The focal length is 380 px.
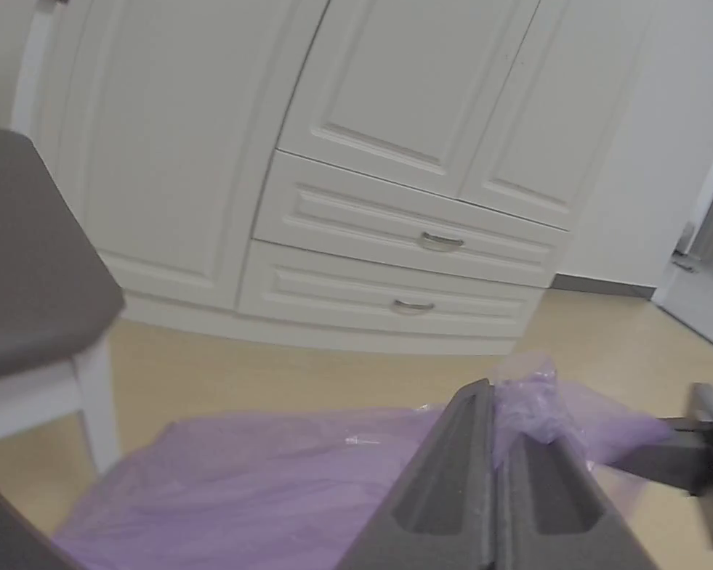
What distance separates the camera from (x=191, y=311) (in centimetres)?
85.4

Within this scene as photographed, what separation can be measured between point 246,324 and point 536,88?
0.845 metres

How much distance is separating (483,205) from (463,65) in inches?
12.83

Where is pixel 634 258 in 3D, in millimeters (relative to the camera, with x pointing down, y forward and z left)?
(-93, 1815, -1609)

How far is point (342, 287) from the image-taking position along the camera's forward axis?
2.872 ft

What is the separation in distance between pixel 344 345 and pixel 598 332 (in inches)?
45.51

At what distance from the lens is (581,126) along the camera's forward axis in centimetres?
75.2

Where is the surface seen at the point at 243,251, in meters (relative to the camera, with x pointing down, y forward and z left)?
(-0.061, 0.788, 0.230)

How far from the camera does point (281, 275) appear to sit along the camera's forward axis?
2.727ft

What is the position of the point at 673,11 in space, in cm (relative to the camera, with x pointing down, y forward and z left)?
(-127.8, 102.1, -142.7)

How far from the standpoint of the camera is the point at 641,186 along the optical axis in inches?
60.99

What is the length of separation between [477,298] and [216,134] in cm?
71.5

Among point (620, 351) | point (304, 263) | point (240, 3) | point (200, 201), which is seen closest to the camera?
point (240, 3)

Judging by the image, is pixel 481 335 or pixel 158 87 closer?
pixel 158 87

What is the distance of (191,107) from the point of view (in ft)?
2.052

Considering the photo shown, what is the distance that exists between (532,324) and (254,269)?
3.456 ft

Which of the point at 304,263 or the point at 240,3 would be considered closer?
the point at 240,3

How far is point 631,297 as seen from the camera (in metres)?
1.995

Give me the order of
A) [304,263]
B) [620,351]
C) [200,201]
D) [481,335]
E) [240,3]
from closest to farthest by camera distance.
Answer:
1. [240,3]
2. [200,201]
3. [304,263]
4. [481,335]
5. [620,351]

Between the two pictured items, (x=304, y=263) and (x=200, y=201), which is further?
(x=304, y=263)

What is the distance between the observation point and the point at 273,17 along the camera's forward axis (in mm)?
561

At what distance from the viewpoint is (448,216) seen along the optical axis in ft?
2.676

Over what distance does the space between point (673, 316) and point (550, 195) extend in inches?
73.75
